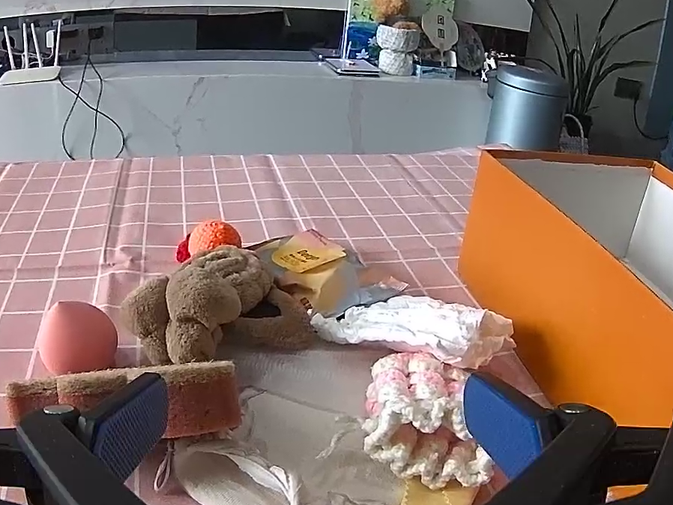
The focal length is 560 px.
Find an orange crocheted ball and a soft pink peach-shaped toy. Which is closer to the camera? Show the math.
Orange crocheted ball: at (206, 235), depth: about 43.4 cm
Soft pink peach-shaped toy: at (77, 337), depth: about 32.0 cm
Compare the depths: 32.0 < 43.4
Answer: soft pink peach-shaped toy
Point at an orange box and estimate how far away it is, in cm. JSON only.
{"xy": [635, 290], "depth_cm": 27.0}
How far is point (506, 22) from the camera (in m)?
1.94
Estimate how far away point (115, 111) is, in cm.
156.6
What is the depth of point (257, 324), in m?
0.35
